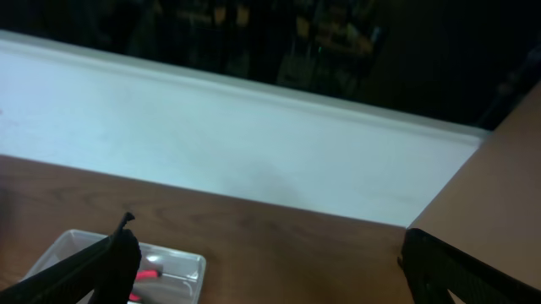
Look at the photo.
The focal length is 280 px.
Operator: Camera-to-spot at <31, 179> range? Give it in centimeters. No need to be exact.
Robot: 80
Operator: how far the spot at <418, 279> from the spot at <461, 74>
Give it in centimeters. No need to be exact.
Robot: 72
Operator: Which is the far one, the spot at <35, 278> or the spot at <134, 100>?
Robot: spot at <134, 100>
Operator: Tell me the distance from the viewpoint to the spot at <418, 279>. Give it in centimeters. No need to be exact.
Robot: 9
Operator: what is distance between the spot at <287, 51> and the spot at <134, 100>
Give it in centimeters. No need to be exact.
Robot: 39
